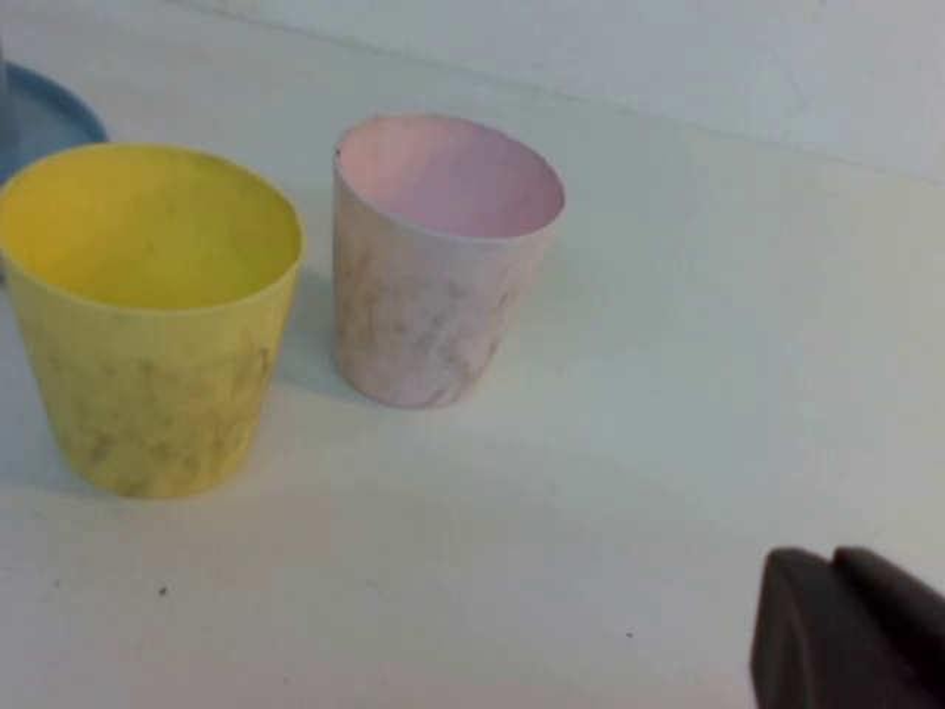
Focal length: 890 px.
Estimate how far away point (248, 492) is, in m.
0.337
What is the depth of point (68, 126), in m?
0.479
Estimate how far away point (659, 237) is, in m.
0.548
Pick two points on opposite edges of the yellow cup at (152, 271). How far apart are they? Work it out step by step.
Actual span ≈ 12.2 cm
Opposite edges: (152, 145), (152, 498)
Span in the image = 498 − 145 = 353 px
